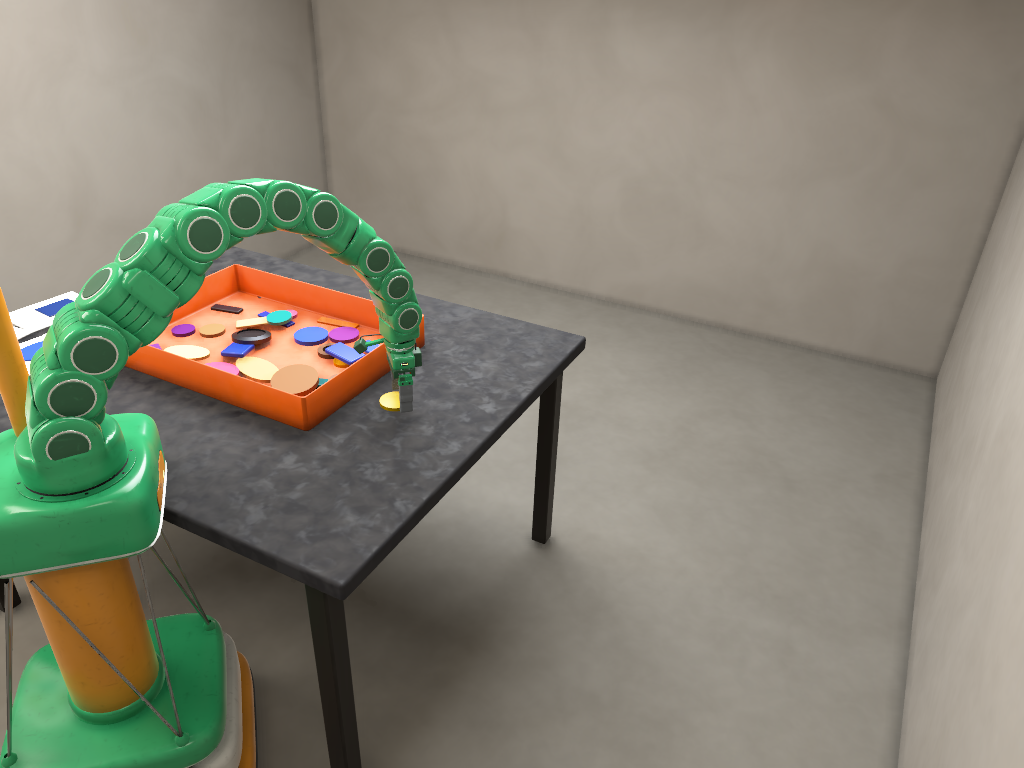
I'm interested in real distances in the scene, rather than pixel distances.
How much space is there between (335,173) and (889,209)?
9.733 ft

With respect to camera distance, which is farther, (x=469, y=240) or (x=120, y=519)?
(x=469, y=240)

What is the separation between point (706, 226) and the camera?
3.72m

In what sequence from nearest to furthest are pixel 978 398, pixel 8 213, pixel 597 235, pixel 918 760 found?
pixel 918 760, pixel 978 398, pixel 8 213, pixel 597 235

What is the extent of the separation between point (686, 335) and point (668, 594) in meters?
1.75

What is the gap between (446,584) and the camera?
2361 mm

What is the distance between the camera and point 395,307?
165.8cm

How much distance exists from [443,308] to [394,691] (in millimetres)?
1053

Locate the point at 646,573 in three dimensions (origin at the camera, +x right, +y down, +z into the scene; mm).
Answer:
(415, 585, 2428)

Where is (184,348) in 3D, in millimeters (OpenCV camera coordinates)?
(-839, -91, 2014)

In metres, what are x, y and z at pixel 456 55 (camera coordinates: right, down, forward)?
(-0.277, -1.637, 3.921)

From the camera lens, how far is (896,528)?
2.65m

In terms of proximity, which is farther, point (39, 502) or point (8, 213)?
point (8, 213)

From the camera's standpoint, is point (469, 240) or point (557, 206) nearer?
point (557, 206)

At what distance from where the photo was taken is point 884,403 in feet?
10.96

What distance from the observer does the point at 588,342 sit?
12.252ft

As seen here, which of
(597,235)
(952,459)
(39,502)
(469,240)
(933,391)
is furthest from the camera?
(469,240)

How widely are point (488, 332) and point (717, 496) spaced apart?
3.683 feet

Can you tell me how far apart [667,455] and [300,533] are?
1.80 meters

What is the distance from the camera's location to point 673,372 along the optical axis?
3513 mm

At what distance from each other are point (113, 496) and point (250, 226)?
0.51 meters

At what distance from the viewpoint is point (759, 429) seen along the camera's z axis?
10.299ft

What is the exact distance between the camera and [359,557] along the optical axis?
1.40 m
